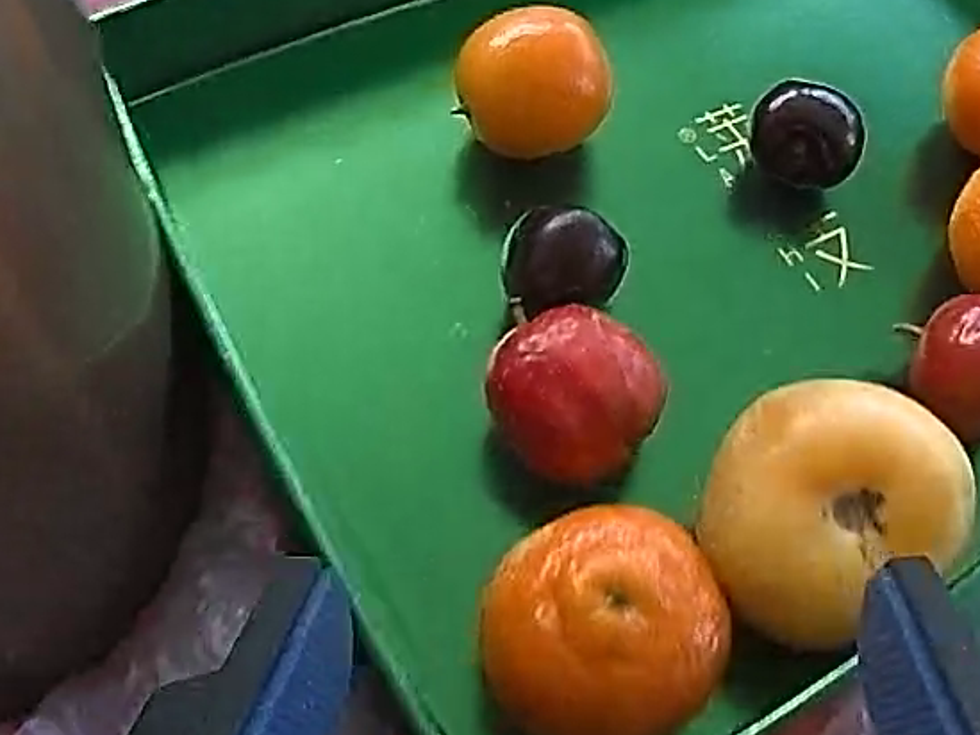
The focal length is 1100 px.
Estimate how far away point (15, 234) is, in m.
0.134
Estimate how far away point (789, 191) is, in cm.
28.3
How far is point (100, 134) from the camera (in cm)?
16.2
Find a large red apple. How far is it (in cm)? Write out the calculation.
Pixel: (573, 388)
Opposite edges: (510, 331), (633, 453)
Span in the image = √((633 - 510)² + (453 - 331)²) = 173 px
True span ≈ 3.4 cm
Depth = focal length · true span / span in the image = 1100 · 3.4 / 173 = 21.6 cm
